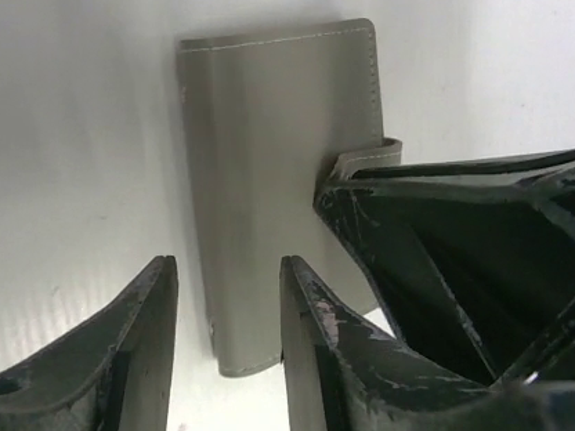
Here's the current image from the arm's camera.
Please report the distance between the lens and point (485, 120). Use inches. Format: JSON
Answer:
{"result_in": 10.6}
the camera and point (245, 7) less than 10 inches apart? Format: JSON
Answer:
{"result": true}
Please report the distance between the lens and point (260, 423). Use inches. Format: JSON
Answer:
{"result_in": 8.5}
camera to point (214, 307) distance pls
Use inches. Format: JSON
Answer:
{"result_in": 7.3}
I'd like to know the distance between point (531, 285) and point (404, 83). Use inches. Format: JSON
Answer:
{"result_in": 4.5}
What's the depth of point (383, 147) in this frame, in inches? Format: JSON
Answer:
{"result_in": 8.3}
